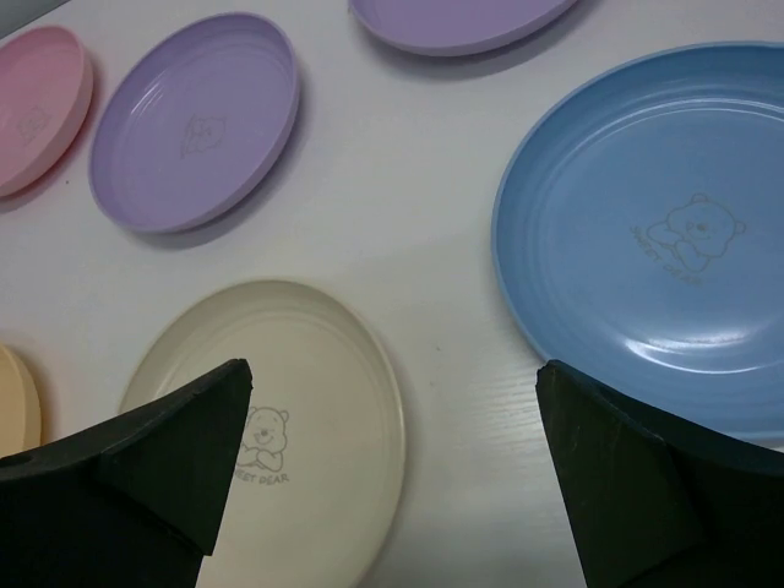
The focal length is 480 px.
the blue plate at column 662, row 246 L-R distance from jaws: right: 14 cm
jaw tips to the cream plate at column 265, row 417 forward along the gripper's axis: 6 cm
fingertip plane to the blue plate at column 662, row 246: 10 cm
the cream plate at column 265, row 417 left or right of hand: left
